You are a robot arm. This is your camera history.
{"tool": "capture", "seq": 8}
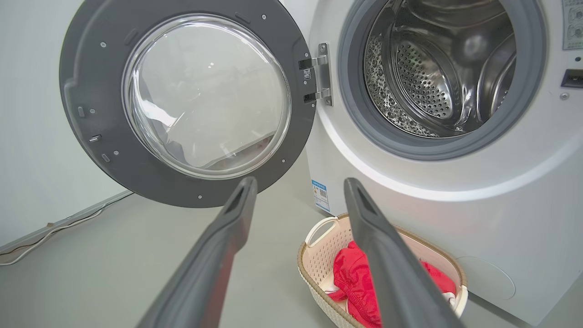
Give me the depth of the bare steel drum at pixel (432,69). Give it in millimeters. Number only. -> 620
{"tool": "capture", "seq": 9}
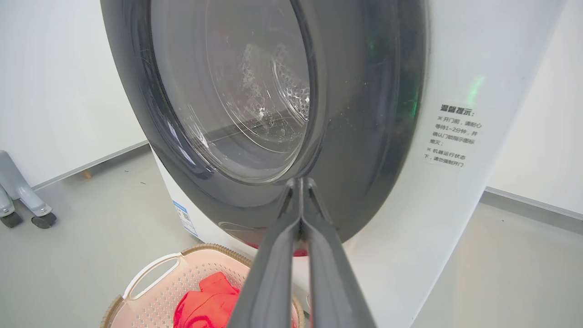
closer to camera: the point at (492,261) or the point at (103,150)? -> point at (492,261)
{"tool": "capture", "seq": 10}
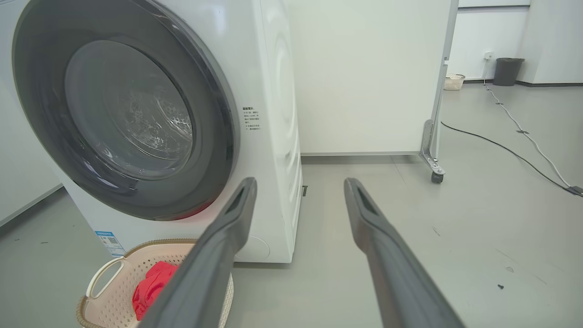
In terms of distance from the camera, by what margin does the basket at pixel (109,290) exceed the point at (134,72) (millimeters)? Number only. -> 74
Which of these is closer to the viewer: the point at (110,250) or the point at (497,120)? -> point at (110,250)
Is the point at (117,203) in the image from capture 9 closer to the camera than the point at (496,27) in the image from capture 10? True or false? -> True
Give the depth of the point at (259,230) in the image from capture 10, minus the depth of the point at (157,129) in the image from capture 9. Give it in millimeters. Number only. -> 189
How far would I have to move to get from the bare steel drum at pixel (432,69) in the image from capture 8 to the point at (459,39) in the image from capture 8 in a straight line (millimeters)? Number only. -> 91
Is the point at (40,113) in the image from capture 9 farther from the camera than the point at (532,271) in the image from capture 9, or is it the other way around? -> point at (40,113) in the image from capture 9
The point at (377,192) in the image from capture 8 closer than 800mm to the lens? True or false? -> True
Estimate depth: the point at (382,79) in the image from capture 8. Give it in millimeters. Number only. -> 721
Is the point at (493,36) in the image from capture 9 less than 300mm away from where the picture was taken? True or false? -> True
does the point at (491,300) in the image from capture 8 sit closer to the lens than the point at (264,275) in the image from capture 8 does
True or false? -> True
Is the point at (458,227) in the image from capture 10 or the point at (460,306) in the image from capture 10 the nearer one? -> point at (460,306) in the image from capture 10
